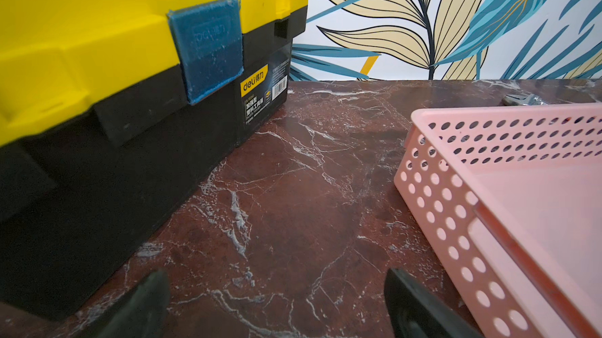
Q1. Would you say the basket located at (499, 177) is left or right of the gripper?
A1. right

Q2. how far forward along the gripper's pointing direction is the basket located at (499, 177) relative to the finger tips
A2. 15.7 centimetres

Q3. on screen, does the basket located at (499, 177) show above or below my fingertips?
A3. above

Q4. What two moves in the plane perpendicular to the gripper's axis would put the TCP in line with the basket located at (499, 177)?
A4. 25.7 centimetres right and 5.8 centimetres down

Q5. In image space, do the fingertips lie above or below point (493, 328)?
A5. above

